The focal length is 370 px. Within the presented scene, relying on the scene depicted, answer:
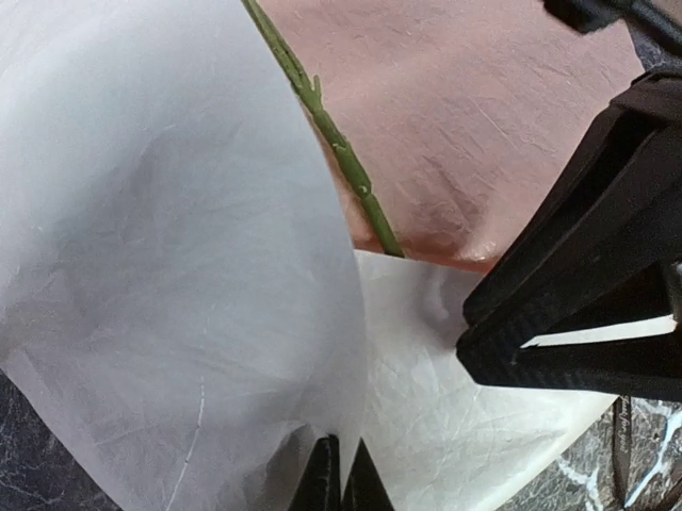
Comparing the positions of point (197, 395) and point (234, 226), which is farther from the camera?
point (234, 226)

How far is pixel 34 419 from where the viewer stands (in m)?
0.125

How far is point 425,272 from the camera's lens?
4.92 inches

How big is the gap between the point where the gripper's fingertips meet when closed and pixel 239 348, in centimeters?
5.3

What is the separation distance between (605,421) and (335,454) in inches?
5.52

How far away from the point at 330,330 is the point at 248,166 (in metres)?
0.074

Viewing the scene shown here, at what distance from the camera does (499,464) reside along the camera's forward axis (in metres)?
0.109

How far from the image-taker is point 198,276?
0.435ft

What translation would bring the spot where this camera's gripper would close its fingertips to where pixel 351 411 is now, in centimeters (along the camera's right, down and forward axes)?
(0.4, -0.2, 2.2)

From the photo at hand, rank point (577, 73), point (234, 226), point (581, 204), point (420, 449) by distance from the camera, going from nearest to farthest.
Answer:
point (581, 204)
point (420, 449)
point (234, 226)
point (577, 73)

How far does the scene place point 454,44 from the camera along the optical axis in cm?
16.2

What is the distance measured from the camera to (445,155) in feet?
0.485

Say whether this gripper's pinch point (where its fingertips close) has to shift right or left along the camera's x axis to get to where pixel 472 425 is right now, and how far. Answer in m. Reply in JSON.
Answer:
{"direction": "right", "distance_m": 0.048}

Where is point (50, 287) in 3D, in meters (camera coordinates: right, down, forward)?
(-0.118, 0.013, 0.121)

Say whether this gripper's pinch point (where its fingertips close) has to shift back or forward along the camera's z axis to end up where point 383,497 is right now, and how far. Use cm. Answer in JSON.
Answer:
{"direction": "back", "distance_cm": 3.1}

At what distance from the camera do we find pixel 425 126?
151mm

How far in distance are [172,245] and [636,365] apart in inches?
6.21

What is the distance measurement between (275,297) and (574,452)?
0.151 meters

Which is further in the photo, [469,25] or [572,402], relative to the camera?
[469,25]

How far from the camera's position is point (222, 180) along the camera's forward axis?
14.3cm

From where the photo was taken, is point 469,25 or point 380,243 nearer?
point 380,243

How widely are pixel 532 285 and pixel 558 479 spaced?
0.120 m

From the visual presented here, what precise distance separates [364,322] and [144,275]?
86 millimetres

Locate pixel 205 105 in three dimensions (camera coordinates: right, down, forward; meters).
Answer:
(-0.057, -0.068, 0.149)

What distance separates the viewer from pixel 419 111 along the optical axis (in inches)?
5.99

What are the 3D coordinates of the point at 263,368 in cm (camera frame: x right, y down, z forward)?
(-2.4, 3.9, 12.3)

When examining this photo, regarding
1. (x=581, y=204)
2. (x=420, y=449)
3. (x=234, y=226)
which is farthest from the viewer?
(x=234, y=226)
